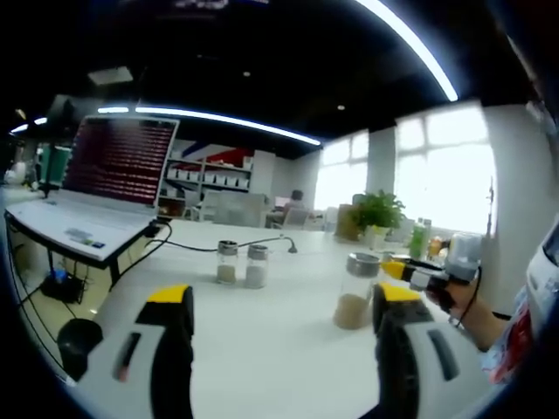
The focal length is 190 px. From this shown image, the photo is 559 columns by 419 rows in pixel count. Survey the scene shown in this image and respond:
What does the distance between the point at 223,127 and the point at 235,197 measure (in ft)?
12.130

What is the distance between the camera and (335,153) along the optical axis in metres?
4.090

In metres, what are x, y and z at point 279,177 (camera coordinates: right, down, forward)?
(-0.158, -0.933, 5.752)

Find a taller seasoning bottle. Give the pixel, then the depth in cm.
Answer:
(356, 291), 24.2 cm

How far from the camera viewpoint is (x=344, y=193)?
3.720 m

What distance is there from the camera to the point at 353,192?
137.27 inches

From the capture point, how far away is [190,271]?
37.7cm

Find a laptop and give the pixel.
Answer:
(96,188)

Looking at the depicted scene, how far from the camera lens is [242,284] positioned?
0.376 metres

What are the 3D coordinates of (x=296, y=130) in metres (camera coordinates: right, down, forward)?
(0.283, -1.860, 4.163)

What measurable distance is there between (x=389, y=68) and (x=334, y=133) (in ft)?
8.062

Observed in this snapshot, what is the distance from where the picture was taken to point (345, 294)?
0.252 metres

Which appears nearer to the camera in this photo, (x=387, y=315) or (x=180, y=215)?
(x=387, y=315)

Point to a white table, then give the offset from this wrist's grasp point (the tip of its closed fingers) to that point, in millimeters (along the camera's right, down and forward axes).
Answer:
[262,332], offset (-30, 134, 97)

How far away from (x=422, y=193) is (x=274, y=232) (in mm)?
2259

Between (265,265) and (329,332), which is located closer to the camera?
(329,332)

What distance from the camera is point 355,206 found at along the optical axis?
3.824ft

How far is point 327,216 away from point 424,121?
2.337m

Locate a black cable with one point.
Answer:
(196, 247)

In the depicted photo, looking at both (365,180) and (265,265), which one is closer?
(265,265)

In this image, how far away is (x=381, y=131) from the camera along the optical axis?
2785mm
